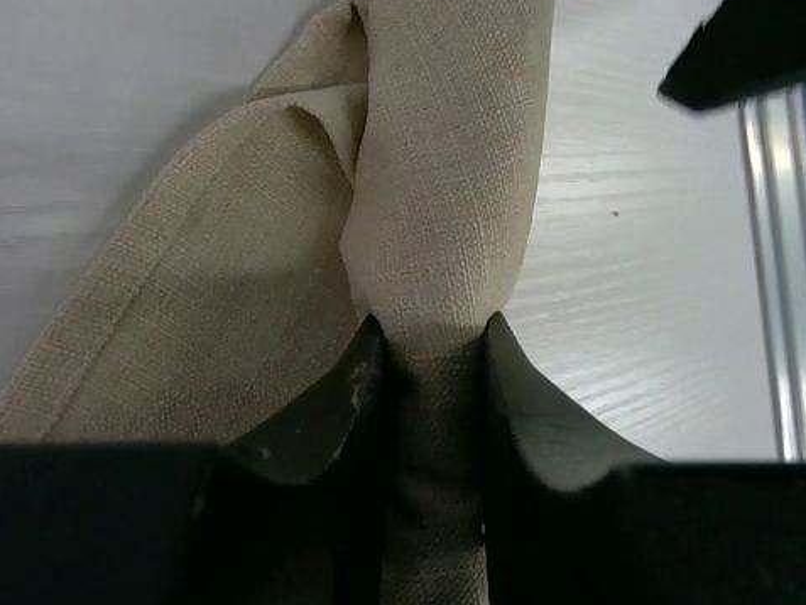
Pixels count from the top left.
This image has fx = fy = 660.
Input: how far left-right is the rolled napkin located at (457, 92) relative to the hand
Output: Right: 0.005 meters
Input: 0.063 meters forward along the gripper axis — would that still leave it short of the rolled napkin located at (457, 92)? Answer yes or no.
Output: No
